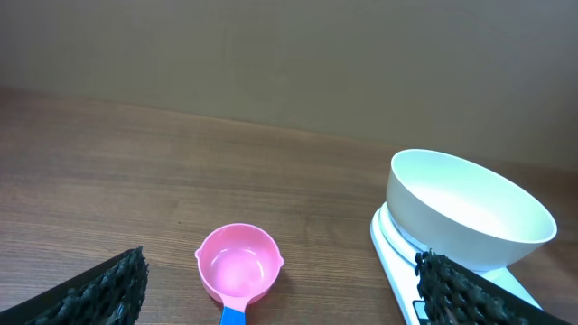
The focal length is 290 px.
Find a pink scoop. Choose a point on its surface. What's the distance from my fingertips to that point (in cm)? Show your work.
Where the fingertips would meet: at (286, 267), depth ≈ 9.5 cm
Pink scoop: at (239, 260), depth ≈ 28.9 cm
Ahead = object depth - fingertip depth = 28.9 - 9.5 = 19.4 cm
Right of the fingertips ≈ -4.8 cm
Down from the fingertips ≈ 6.2 cm
Total distance = √(ahead² + right² + down²) = √(19.4² + (-4.8)² + 6.2²) = 20.9 cm
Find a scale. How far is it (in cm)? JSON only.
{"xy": [398, 247], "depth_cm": 31.9}
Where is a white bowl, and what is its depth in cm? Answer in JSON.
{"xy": [458, 207], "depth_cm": 38.6}
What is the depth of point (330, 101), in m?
0.60
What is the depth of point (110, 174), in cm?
38.3
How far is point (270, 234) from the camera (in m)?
0.35
